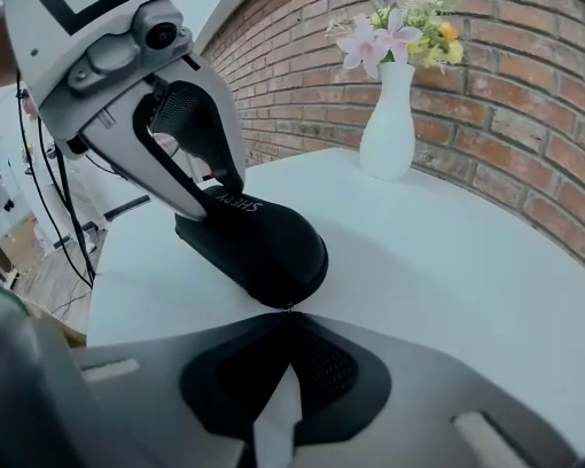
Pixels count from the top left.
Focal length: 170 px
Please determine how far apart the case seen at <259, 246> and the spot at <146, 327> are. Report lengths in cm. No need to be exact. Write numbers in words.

twelve centimetres

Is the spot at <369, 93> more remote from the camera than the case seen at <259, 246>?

yes

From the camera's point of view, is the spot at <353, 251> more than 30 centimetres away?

no

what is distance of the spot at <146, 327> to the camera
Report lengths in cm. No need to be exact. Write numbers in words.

eleven centimetres

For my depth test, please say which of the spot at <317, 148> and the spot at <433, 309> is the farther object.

the spot at <317, 148>

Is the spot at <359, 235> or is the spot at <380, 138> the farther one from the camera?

the spot at <380, 138>

